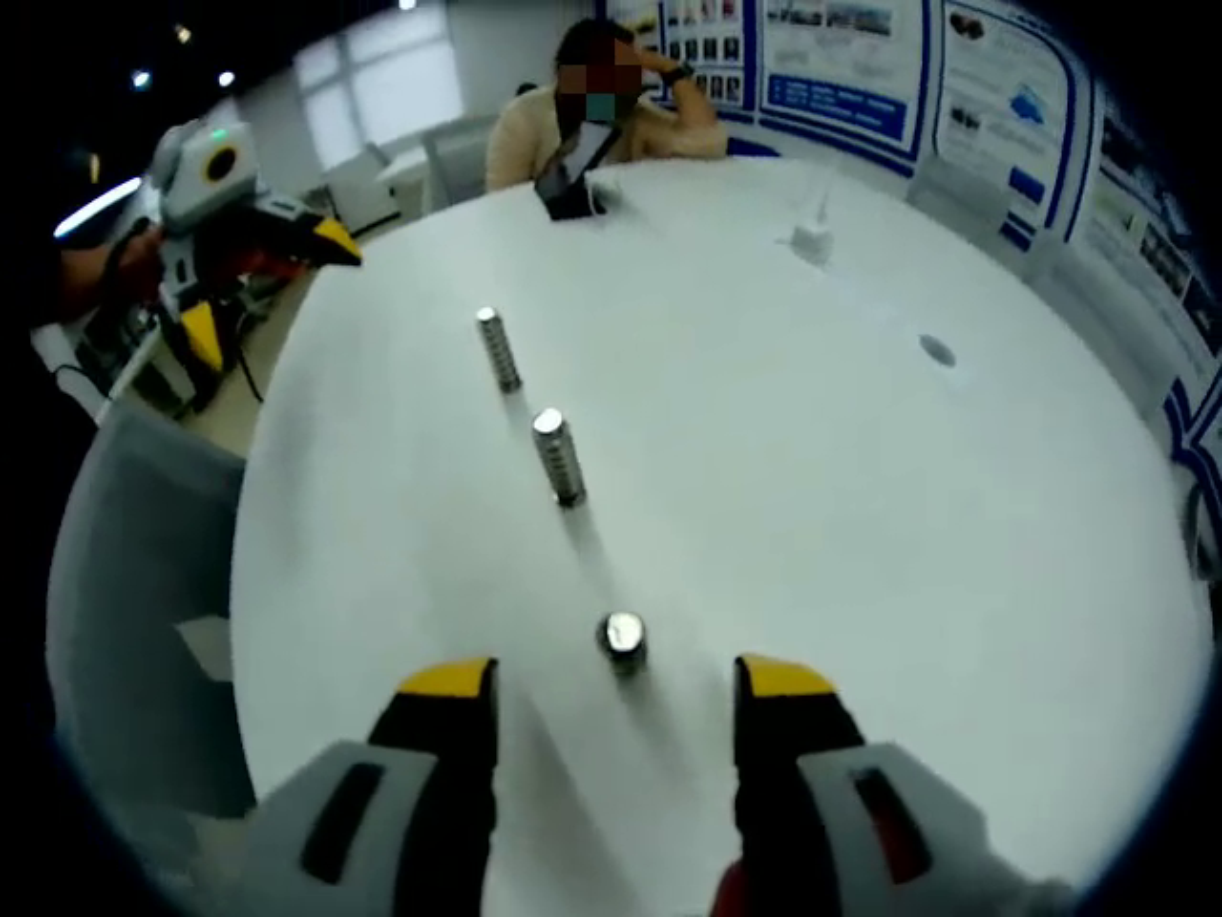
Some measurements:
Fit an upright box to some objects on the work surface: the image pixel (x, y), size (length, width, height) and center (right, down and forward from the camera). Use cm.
1. silver metal bolt: [552, 438], [1.5, 1.1, 5.7], [-2.1, 0.4, 17.8] cm

